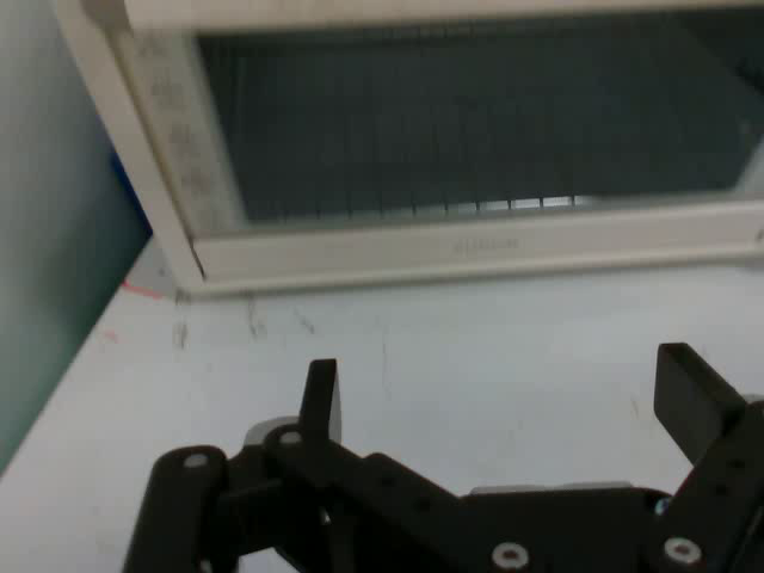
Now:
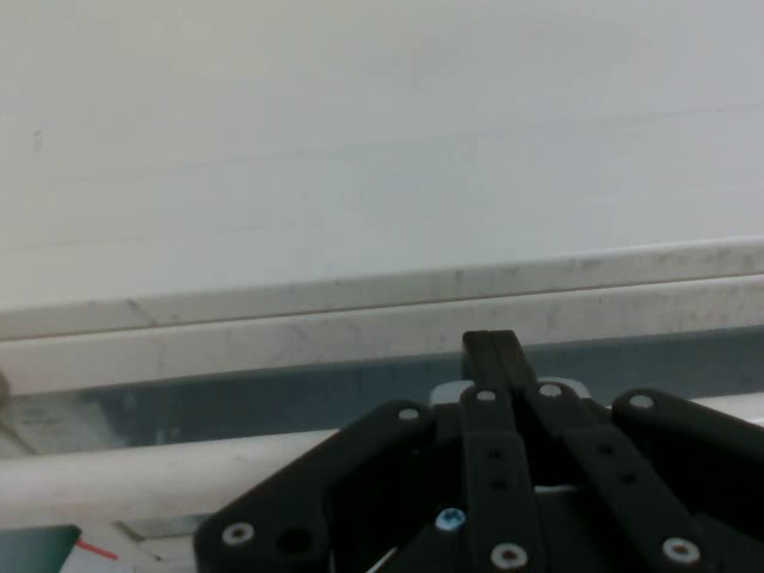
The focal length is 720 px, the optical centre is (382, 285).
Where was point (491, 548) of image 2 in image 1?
on the gripper
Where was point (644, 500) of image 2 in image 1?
on the gripper
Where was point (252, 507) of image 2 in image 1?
on the gripper
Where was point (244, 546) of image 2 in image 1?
on the gripper
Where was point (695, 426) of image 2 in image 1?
out of view
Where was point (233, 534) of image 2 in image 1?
on the gripper
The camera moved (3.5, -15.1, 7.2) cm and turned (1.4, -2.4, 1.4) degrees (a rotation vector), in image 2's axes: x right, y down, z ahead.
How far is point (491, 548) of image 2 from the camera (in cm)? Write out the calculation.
Match in image 1: it moves with the camera, so can't triangulate
Depth ≈ 9.4 cm
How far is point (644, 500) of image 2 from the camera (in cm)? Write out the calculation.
Match in image 1: it moves with the camera, so can't triangulate
Depth ≈ 10.5 cm
